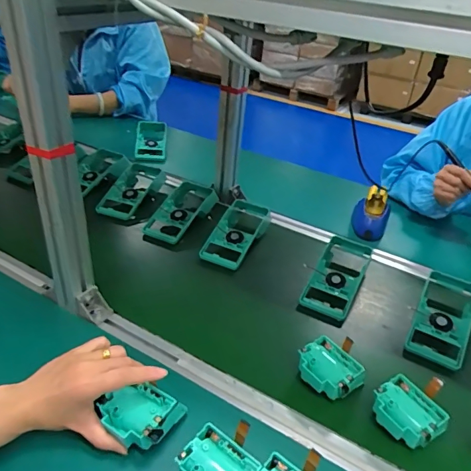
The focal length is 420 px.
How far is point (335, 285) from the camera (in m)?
0.753
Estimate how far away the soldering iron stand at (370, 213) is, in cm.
93.8
